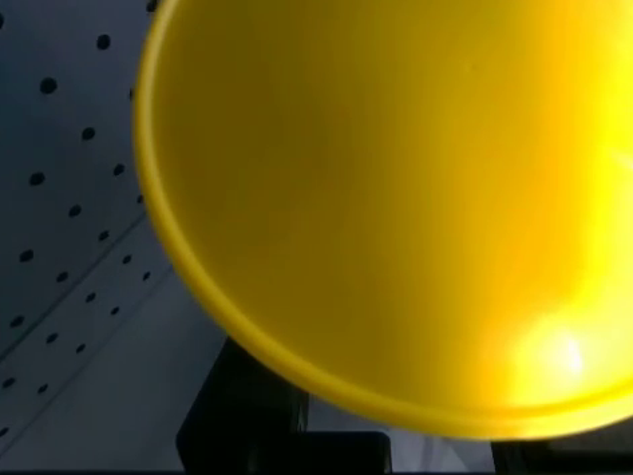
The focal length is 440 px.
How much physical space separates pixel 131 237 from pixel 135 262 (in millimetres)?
17

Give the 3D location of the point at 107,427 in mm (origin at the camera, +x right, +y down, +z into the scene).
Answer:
(-110, 101, 237)

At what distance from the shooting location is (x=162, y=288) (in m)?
0.270

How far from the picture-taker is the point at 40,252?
20.7 centimetres

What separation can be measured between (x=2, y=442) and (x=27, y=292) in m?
0.089

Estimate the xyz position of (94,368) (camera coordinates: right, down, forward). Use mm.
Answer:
(-124, 74, 253)

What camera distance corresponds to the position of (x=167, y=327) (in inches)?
10.18

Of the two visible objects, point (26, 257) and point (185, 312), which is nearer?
point (26, 257)

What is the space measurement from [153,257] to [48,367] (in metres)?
0.076

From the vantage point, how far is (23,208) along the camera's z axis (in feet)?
0.630

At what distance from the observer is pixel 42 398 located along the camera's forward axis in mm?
242

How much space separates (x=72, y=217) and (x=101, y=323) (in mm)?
70

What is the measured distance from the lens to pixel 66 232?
21.3 centimetres

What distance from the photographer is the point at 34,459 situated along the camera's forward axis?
234 millimetres

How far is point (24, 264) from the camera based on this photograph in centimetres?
20.3

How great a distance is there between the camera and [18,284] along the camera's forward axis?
20.5cm

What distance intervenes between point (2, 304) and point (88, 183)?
6.4 centimetres

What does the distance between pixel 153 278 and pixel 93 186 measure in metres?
0.074

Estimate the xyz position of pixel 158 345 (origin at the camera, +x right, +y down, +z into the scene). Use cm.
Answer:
(-8.9, 6.2, 25.4)
